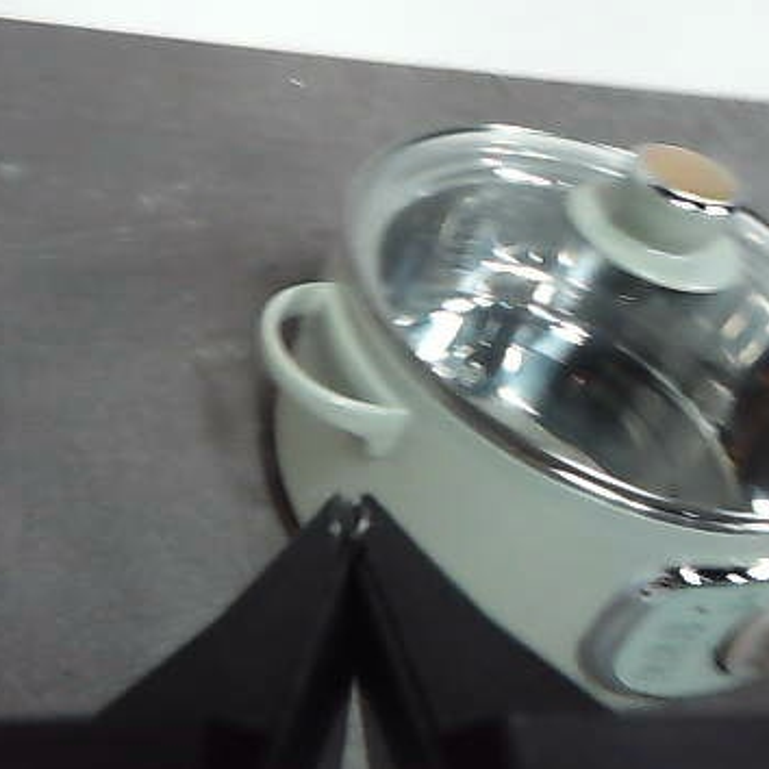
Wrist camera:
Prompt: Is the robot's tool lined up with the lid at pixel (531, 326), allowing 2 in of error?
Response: no

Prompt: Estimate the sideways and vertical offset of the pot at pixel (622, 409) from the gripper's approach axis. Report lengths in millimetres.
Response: The in-plane displacement from the gripper axis to the pot at pixel (622, 409) amounts to 139 mm to the right and 143 mm down.

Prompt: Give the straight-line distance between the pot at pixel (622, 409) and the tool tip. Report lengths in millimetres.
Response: Around 398 mm to the pot at pixel (622, 409).

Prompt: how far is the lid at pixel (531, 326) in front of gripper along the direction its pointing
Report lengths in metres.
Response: 0.358 m in the pointing direction.

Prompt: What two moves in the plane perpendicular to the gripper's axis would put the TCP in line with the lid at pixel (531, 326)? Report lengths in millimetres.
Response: You'd move 92 mm to the right and 103 mm down.

